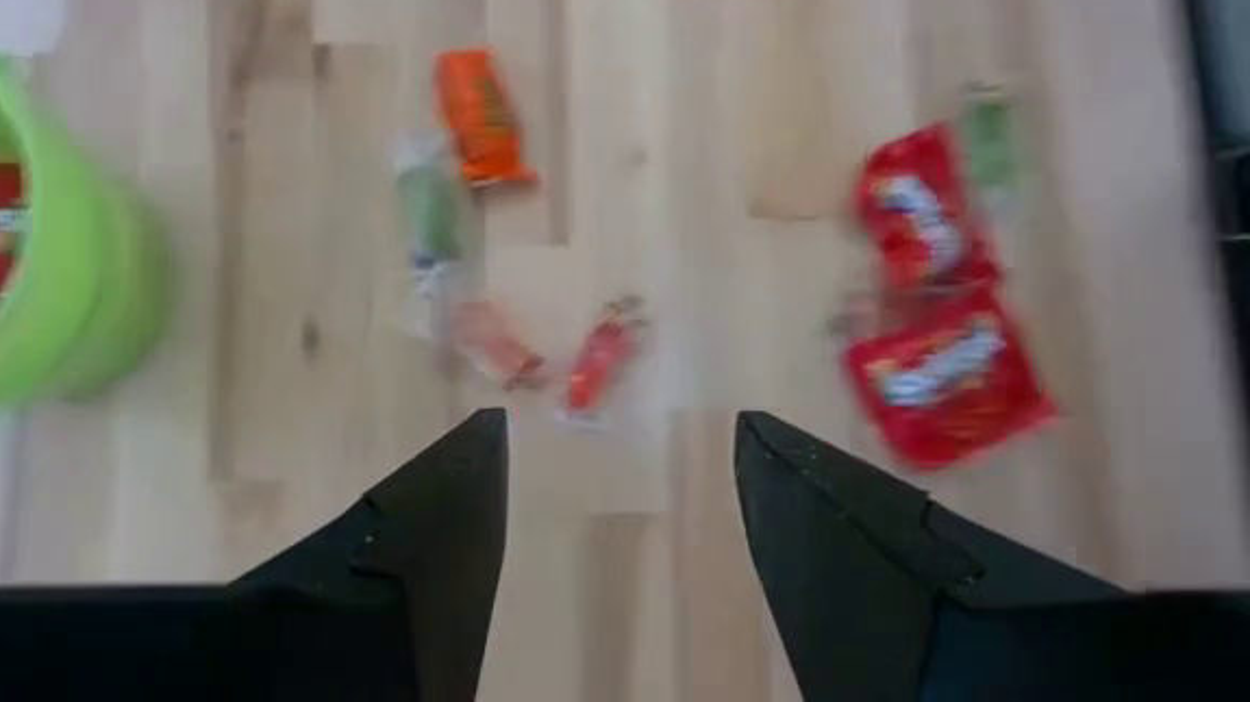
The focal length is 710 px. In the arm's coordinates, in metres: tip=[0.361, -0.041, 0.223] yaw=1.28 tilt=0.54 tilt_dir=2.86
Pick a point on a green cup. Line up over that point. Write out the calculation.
Green cup: pixel (68, 331)
Where the gripper would land: (585, 451)
Error right in the picture ≈ -0.195 m
Error up in the picture ≈ 0.043 m
Picture right, in the arm's axes = (cos(yaw), sin(yaw)) = (cos(1.28), sin(1.28)) = (0.287, 0.958)
Picture up, in the arm's axes = (-sin(yaw), cos(yaw)) = (-0.958, 0.287)
Move = error right · picture right + error up · picture up = -0.195 · (0.287, 0.958) + 0.043 · (-0.958, 0.287) = (-0.097, -0.174) m
New position = tip + move = (0.361, -0.041) + (-0.097, -0.174) = (0.264, -0.215) m
Distance to move = √((-0.097)² + (-0.174)²) = 0.199 m
Already lined up (within 0.02 m)? 0.199 ≥ 0.02, so no
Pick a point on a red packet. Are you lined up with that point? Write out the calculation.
Red packet: pixel (942, 377)
Where the gripper would land: (585, 451)
Error right in the picture ≈ 0.166 m
Error up in the picture ≈ 0.034 m
Picture right, in the arm's axes = (cos(yaw), sin(yaw)) = (cos(1.28), sin(1.28)) = (0.287, 0.958)
Picture up, in the arm's axes = (-sin(yaw), cos(yaw)) = (-0.958, 0.287)
Move = error right · picture right + error up · picture up = 0.166 · (0.287, 0.958) + 0.034 · (-0.958, 0.287) = (0.015, 0.169) m
New position = tip + move = (0.361, -0.041) + (0.015, 0.169) = (0.376, 0.128) m
Distance to move = √(0.015² + 0.169²) = 0.170 m
Lined up (within 0.02 m)? 0.170 ≥ 0.02, so no
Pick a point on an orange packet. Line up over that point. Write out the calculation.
Orange packet: pixel (475, 103)
Where the gripper would land: (585, 451)
Error right in the picture ≈ -0.053 m
Error up in the picture ≈ 0.165 m
Picture right, in the arm's axes = (cos(yaw), sin(yaw)) = (cos(1.28), sin(1.28)) = (0.287, 0.958)
Picture up, in the arm's axes = (-sin(yaw), cos(yaw)) = (-0.958, 0.287)
Move = error right · picture right + error up · picture up = -0.053 · (0.287, 0.958) + 0.165 · (-0.958, 0.287) = (-0.173, -0.003) m
New position = tip + move = (0.361, -0.041) + (-0.173, -0.003) = (0.188, -0.044) m
Distance to move = √((-0.173)² + (-0.003)²) = 0.173 m
Already lined up (within 0.02 m)? 0.173 ≥ 0.02, so no
